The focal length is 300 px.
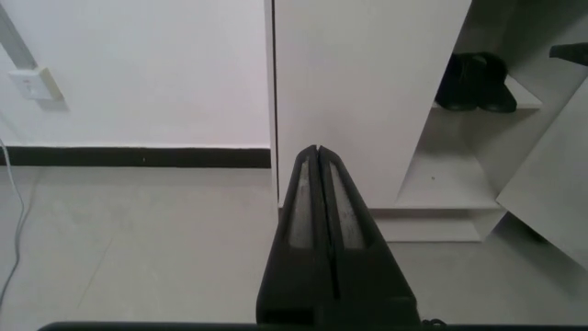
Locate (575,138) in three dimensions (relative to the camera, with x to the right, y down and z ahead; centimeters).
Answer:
(40.1, -4.2, 41.6)

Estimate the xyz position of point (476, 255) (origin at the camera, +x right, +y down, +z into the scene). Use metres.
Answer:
(0.391, 0.185, 0.626)

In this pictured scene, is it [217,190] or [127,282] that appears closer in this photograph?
[127,282]

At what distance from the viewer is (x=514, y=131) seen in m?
0.53

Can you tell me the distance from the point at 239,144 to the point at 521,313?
26.74 inches

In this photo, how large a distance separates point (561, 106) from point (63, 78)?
910 mm

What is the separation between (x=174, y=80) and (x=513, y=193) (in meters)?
0.69

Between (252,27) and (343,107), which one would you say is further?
(252,27)

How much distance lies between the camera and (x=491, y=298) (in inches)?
22.28

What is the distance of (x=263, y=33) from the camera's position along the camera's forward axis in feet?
1.87

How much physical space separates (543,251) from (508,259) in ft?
0.30

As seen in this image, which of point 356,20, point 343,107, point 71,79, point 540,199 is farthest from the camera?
point 71,79

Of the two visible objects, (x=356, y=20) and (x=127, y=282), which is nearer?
(x=356, y=20)

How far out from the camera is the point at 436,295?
1.859 feet

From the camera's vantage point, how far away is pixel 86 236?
63.9 centimetres

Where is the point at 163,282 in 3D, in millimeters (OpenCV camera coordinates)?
(-247, 221, 572)

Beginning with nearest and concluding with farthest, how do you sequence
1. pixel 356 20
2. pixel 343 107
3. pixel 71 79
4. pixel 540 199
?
pixel 356 20
pixel 343 107
pixel 540 199
pixel 71 79

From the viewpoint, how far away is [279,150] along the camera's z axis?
1.461 ft

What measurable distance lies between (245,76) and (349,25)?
34.1 cm

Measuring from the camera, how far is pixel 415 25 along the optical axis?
332mm

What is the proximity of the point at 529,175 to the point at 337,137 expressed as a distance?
335mm

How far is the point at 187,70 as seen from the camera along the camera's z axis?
0.62m

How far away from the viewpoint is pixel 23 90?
628 millimetres
